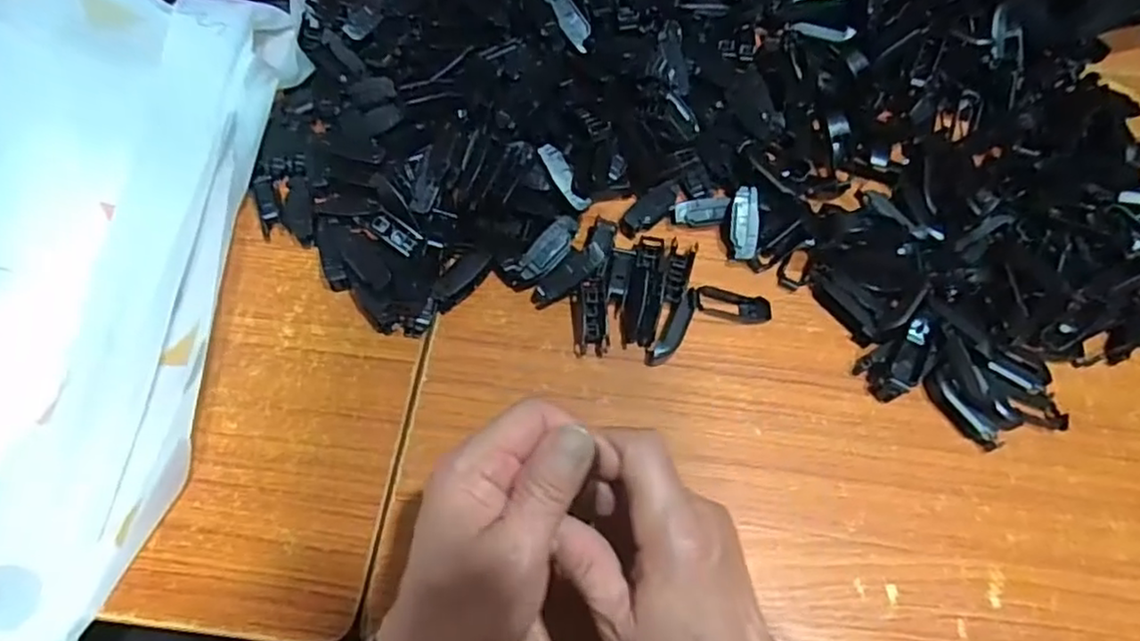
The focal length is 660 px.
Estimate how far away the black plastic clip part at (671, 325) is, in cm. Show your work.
Edges: (694, 288), (650, 366)
Real span: about 5.7 cm
Span in the image = sqrt((694 - 650)^2 + (366 - 288)^2) = 90 px
Depth = focal length * real span / span in the image = 660 * 5.7 / 90 = 41.8 cm
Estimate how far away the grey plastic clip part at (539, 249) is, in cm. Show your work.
Edges: (505, 283), (578, 223)
Real span: about 6.0 cm
Span in the image = sqrt((578 - 505)^2 + (283 - 223)^2) = 94 px
Depth = focal length * real span / span in the image = 660 * 6.0 / 94 = 42.1 cm
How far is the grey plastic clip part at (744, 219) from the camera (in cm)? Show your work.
Edges: (744, 186), (744, 260)
Real span: about 5.0 cm
Span in the image = 260 - 186 = 74 px
Depth = focal length * real span / span in the image = 660 * 5.0 / 74 = 44.6 cm
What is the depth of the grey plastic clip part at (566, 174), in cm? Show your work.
Edges: (544, 144), (584, 210)
Real span: about 5.1 cm
Span in the image = sqrt((584 - 544)^2 + (210 - 144)^2) = 77 px
Depth = focal length * real span / span in the image = 660 * 5.1 / 77 = 43.7 cm
